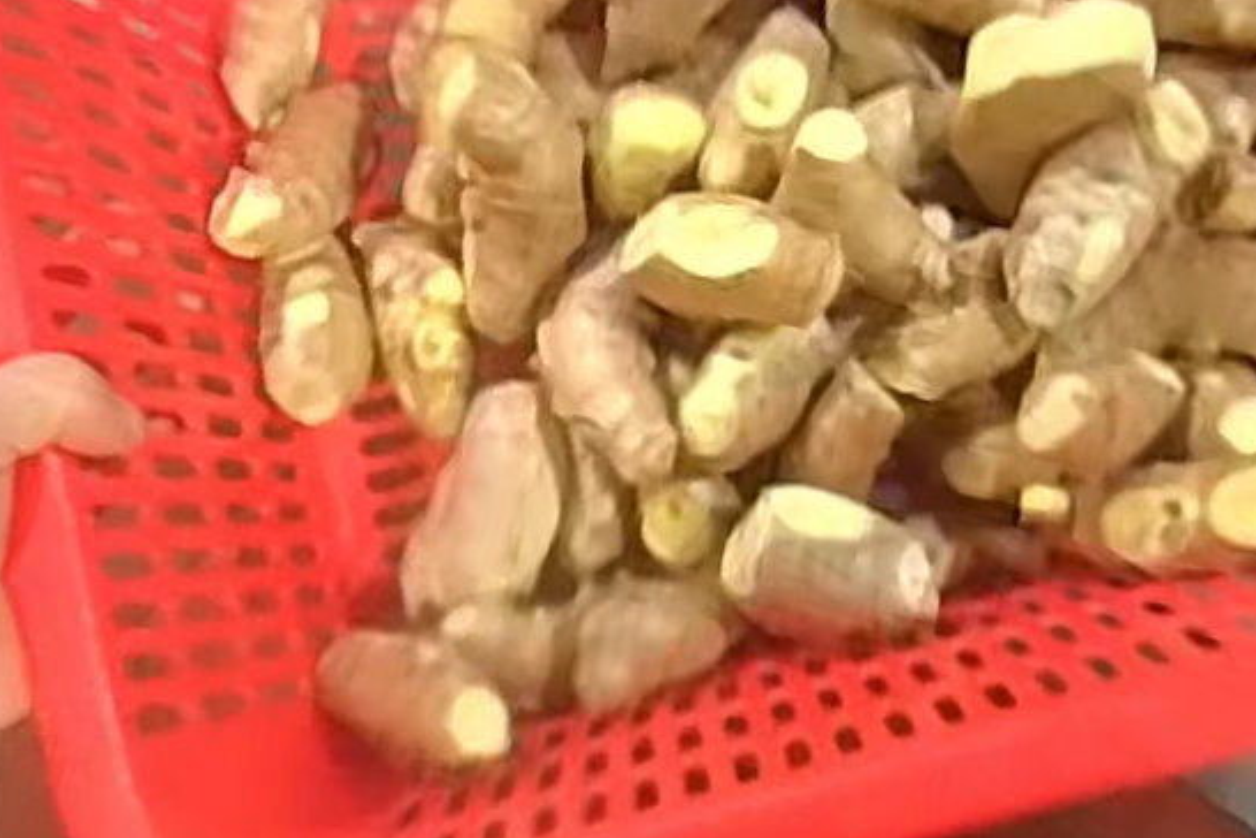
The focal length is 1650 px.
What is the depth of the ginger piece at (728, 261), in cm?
42.2
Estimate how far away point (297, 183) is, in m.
0.465
